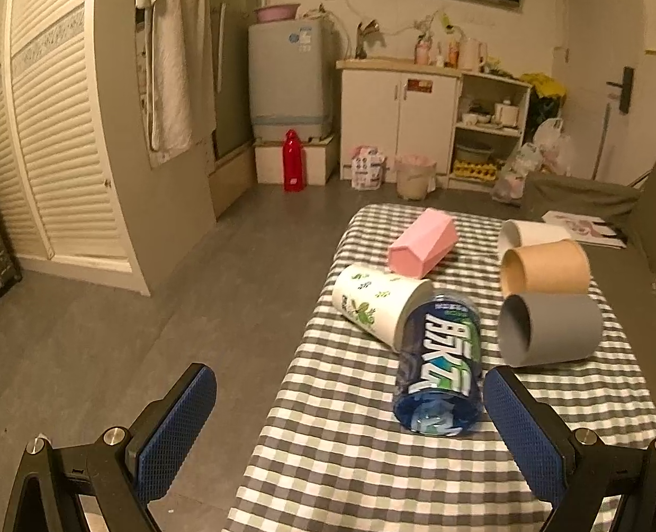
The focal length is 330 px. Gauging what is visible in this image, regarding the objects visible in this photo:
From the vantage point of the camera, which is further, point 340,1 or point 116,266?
point 340,1

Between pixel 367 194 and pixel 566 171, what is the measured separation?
130.0cm

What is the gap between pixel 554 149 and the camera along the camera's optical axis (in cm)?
163.6

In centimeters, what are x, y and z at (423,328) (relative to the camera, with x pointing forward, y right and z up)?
(23.8, 7.3, -4.7)

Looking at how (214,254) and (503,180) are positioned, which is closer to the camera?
(214,254)

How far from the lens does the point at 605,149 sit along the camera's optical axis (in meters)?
1.195

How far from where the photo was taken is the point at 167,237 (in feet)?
4.083

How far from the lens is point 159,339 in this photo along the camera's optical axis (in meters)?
0.979

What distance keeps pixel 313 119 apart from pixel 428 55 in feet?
2.776

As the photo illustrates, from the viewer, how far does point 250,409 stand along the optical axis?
784 mm

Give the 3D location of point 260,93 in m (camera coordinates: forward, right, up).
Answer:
(1.786, -0.427, 1.063)

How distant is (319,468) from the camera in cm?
20.4

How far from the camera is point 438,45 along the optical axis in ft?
5.464

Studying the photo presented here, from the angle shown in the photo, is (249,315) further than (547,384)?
Yes

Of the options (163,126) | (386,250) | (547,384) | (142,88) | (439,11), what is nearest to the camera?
(547,384)

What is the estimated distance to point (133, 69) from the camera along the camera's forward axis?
32.98 inches

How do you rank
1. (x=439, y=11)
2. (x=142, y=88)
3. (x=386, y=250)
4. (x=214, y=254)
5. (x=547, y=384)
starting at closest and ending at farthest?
(x=547, y=384), (x=386, y=250), (x=142, y=88), (x=214, y=254), (x=439, y=11)

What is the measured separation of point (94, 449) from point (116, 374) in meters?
1.048

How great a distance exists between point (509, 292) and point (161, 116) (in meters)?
1.265

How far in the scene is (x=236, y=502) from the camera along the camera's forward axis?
179mm

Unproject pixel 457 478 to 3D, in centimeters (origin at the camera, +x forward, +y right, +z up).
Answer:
(18.7, 9.2, -15.6)

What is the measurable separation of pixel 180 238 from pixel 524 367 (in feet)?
4.565

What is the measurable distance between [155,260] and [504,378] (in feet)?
4.387
